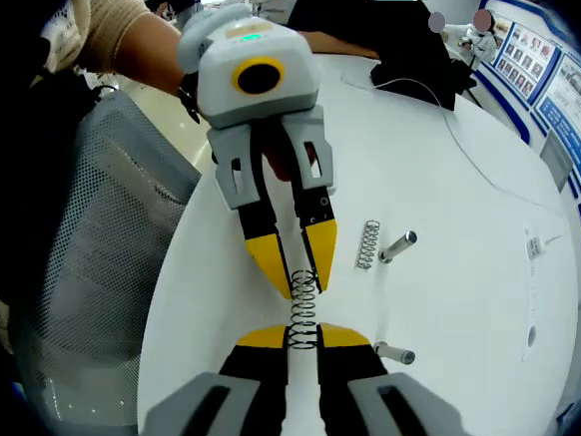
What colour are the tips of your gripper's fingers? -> The tips of your gripper's fingers are yellow.
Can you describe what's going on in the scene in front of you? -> A coil spring is held between your fingers and those of another gripper, above a white table. Another spring and two metal pins are on the table, along with a thin white cable. A mesh-backed chair is on the left, and there are display boards on the wall in the background.
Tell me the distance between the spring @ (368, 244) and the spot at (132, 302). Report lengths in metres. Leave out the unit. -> 0.295
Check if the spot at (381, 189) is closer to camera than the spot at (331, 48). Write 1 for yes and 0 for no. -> 1
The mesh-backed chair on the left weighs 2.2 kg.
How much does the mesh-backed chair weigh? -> The mesh-backed chair weighs 2.2 kg.
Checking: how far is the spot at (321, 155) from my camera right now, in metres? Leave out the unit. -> 0.136
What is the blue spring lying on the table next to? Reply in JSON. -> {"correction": "The spring lying on the table is silver metal, not blue.", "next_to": "a metal pin"}
